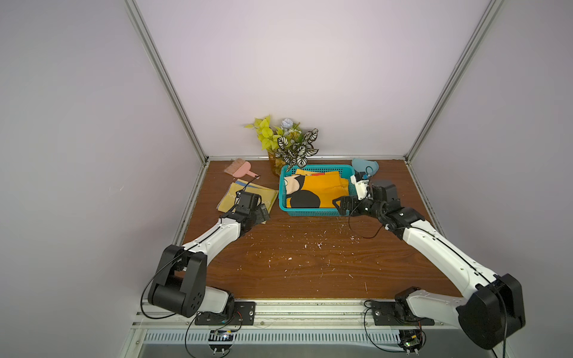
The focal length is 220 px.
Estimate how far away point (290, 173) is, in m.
1.069
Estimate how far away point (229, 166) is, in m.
1.196
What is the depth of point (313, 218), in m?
0.990
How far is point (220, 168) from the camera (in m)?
1.198
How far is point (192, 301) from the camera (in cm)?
43.1
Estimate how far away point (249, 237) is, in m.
0.934
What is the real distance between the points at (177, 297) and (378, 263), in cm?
72.3
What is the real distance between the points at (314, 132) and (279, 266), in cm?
59.6
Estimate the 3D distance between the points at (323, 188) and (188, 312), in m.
0.725
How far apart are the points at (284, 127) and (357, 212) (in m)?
0.510
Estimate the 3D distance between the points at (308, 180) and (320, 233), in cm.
25.4
